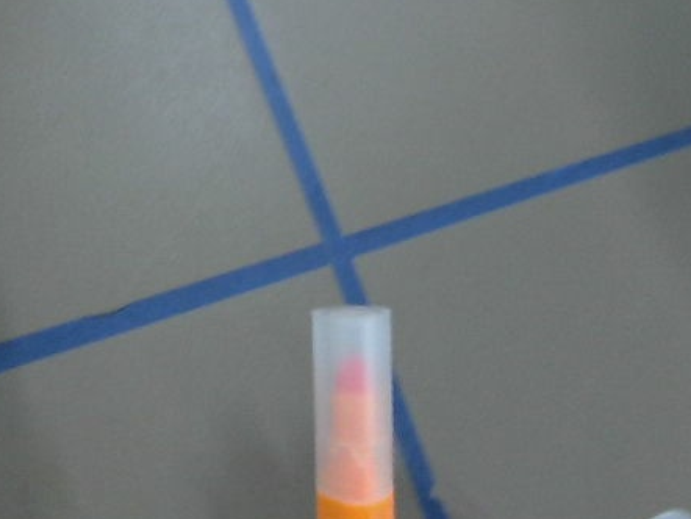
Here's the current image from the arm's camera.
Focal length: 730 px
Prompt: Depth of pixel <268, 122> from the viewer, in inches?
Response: 12.4 in

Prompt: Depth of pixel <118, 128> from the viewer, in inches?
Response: 11.5 in

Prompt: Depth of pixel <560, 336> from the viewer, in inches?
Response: 13.3 in

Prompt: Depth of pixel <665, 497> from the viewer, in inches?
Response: 13.1 in

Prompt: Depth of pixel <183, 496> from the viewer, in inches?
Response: 10.3 in

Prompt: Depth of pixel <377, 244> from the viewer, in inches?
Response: 12.5 in

